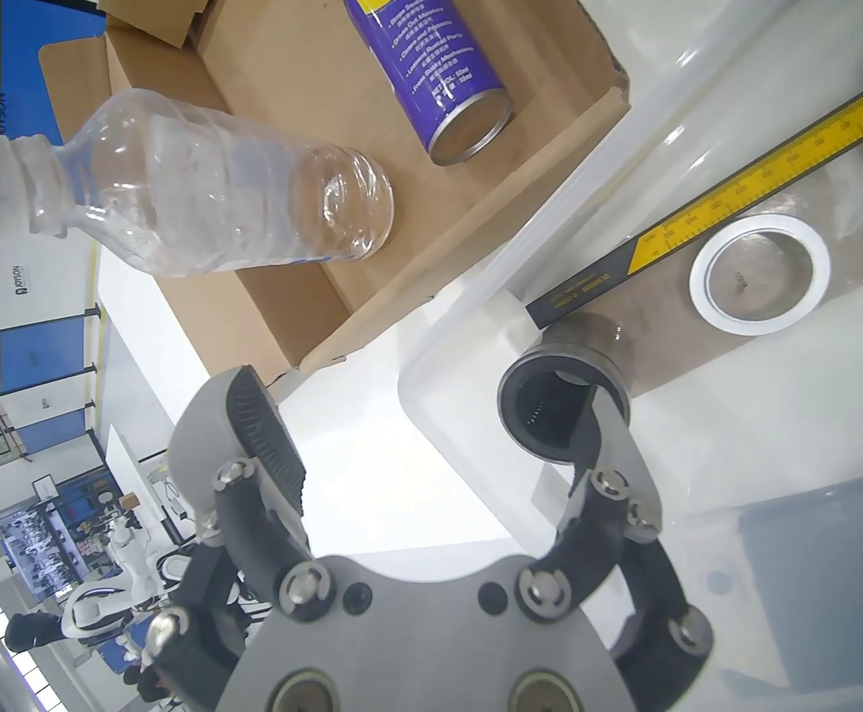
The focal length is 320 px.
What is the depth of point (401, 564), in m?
0.350
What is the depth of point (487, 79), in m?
0.130
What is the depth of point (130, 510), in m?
2.008
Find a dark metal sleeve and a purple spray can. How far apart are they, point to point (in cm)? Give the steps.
Dark metal sleeve: pixel (574, 337), depth ≈ 13.5 cm
Purple spray can: pixel (438, 75), depth ≈ 13.0 cm
Offset across the image ≈ 12.5 cm
Depth offset = 13.5 - 13.0 = 0.5 cm
Straight-line distance = sqrt(offset across the image^2 + depth offset^2) = sqrt(12.5^2 + 0.5^2) = 12.5 cm
